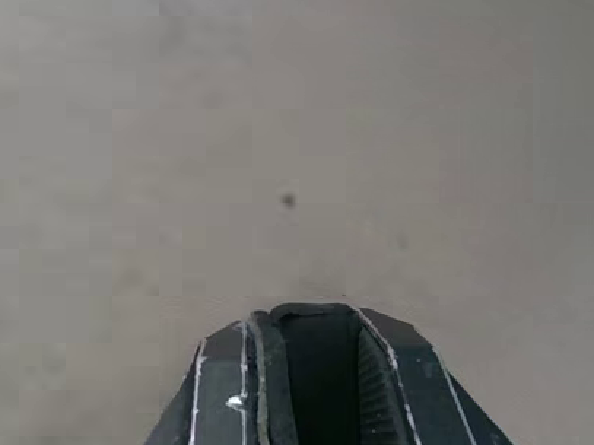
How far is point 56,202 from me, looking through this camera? Looks like 0.106 m.
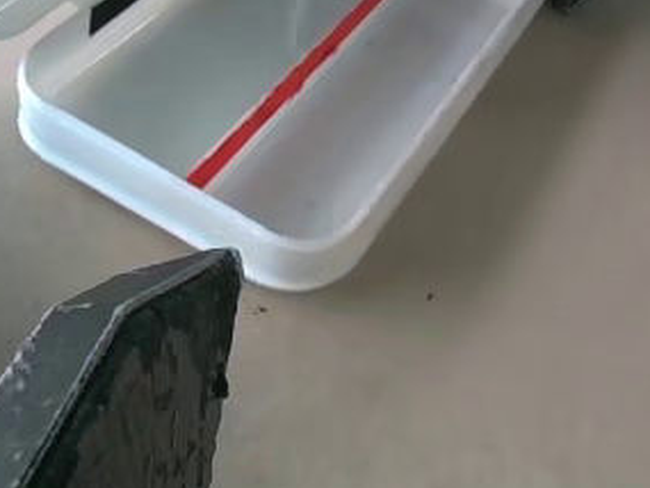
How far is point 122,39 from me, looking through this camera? Looks like 0.231 m.
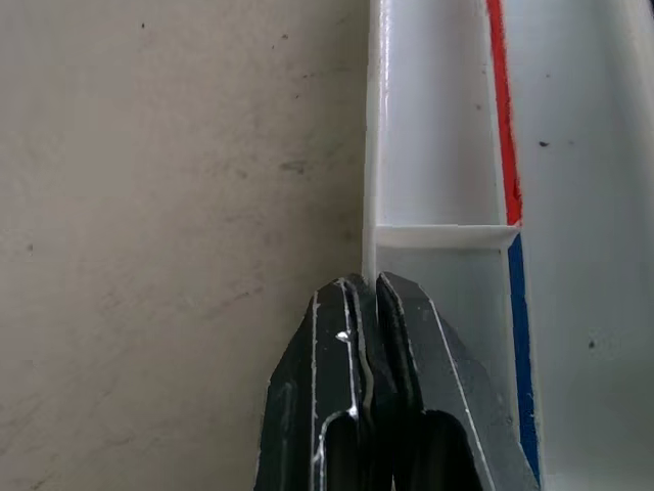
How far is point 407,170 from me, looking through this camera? Looks like 0.110 m.
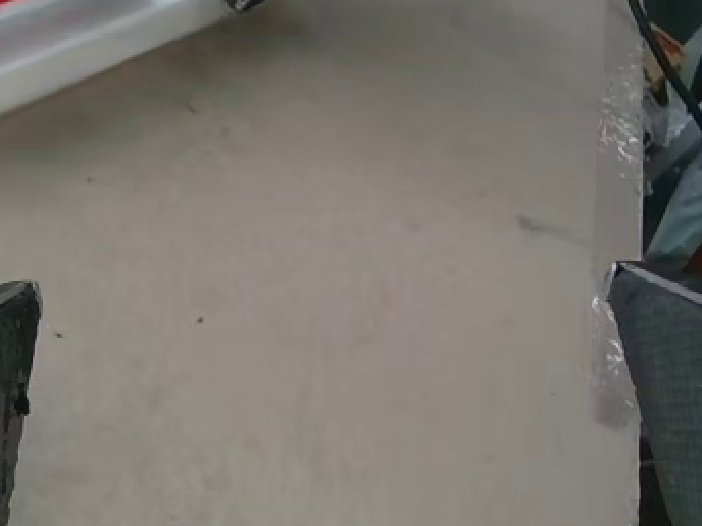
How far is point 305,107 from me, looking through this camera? Looks like 0.284 m.
